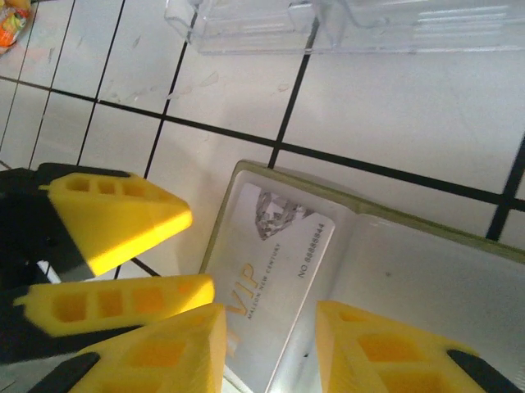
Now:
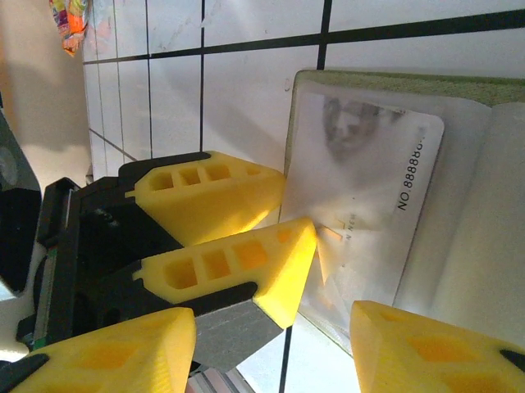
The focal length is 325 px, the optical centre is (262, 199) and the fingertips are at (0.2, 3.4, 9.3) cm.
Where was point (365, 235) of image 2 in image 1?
[271, 294]
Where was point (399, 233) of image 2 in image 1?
[296, 294]
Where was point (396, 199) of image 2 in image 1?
[298, 269]
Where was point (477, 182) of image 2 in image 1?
[347, 263]
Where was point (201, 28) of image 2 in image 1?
[167, 99]
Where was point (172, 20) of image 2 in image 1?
[136, 81]
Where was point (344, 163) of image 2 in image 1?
[266, 238]
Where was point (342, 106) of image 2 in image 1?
[273, 198]
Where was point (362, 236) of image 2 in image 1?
[268, 294]
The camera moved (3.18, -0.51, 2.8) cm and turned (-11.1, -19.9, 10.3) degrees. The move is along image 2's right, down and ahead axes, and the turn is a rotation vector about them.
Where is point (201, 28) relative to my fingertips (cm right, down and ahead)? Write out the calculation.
Match in image 1: (167, 99)
Lens distortion: small
Corrected for the turn = (167, 99) rotated by (11.1, 19.9, -10.3) degrees = (257, 41)
Disparity in x = 257 − 201 = 56 px
Pixels from centre = 257 − 262 = -5 px
Depth = (focal length × move right − pixels from centre × move ahead) / disparity = (325 × 3.18 − (-5) × 2.8) / 56 = (1033.5 − (-14)) / 56 = 1047.5 / 56 = 18.7 cm
Right of the camera = (x − centre x) × depth / focal length = (201 − 262) × 18.7 / 325 = -3.5 cm
Down from the camera = (y − centre y) × depth / focal length = (28 − 199) × 18.7 / 325 = -9.8 cm
Offset = (right, down, depth) − fingertips = (-3.5, -9.8, 18.7) − (0.2, 3.4, 9.3) = (-3.7, -13.2, 9.4) cm
Between the fingers? no
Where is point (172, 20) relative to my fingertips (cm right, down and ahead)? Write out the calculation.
Match in image 1: (136, 81)
Lens distortion: small
Corrected for the turn = (136, 81) rotated by (11.1, 19.9, -10.3) degrees = (225, 32)
Disparity in x = 225 − 172 = 53 px
Pixels from centre = 225 − 262 = -37 px
Depth = (focal length × move right − pixels from centre × move ahead) / disparity = (325 × 3.18 − (-37) × 2.8) / 53 = (1033.5 − (-103.6)) / 53 = 1137.1 / 53 = 21.5 cm
Right of the camera ≈ -6.0 cm
Down from the camera ≈ -12.0 cm
Offset = (right, down, depth) − fingertips = (-6.0, -12.0, 21.5) − (0.2, 3.4, 9.3) = (-6.2, -15.4, 12.2) cm
Between the fingers? no
